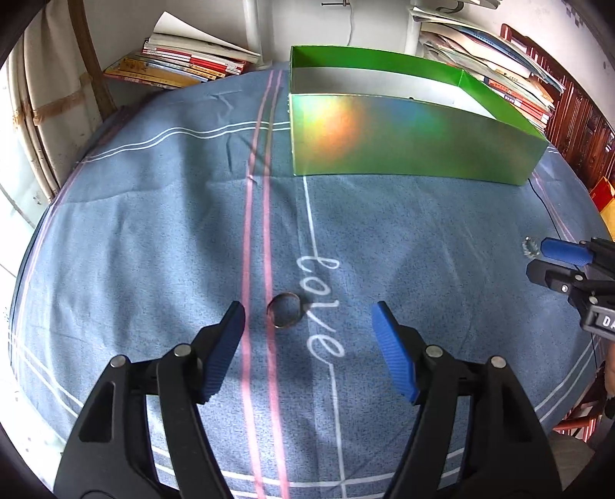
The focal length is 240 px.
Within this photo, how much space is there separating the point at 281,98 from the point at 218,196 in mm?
189

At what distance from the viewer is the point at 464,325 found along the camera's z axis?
0.390 ft

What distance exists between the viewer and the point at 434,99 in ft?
0.940

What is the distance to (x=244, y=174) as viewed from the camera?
192mm

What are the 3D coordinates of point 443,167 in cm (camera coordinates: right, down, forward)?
(12.2, -6.8, 17.9)

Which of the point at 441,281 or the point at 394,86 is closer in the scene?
the point at 441,281

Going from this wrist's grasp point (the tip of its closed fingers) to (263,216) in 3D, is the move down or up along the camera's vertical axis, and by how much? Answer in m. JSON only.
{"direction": "up", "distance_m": 0.054}

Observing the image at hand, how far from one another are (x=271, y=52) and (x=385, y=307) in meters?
0.586

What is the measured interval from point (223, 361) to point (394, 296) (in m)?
0.101

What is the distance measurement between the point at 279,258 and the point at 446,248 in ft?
0.387

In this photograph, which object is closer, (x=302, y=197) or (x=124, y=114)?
(x=302, y=197)

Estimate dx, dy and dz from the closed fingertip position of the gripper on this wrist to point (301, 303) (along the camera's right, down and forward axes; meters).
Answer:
(-0.003, 0.000, 0.002)

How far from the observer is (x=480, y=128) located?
0.136m

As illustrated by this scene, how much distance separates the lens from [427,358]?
0.226 ft

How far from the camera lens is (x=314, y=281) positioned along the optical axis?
14.0 centimetres

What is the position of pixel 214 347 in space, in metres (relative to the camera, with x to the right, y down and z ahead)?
(-0.034, 0.038, 0.076)

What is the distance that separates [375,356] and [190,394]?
3.75 inches

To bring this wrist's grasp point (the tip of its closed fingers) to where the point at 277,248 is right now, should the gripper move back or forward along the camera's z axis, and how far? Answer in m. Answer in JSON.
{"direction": "forward", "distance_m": 0.022}

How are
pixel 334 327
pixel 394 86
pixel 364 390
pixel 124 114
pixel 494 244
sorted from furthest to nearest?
pixel 124 114 > pixel 394 86 > pixel 494 244 > pixel 334 327 > pixel 364 390

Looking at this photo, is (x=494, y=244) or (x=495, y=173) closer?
(x=494, y=244)

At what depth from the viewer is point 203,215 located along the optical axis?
16.7cm

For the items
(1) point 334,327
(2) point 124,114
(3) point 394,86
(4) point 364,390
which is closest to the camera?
(4) point 364,390

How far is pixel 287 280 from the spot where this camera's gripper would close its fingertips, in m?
0.020

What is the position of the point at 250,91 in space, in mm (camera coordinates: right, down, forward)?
(-86, -234, 300)

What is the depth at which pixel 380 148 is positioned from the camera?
164mm

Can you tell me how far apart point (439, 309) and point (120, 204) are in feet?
0.952

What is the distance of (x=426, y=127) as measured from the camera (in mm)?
144
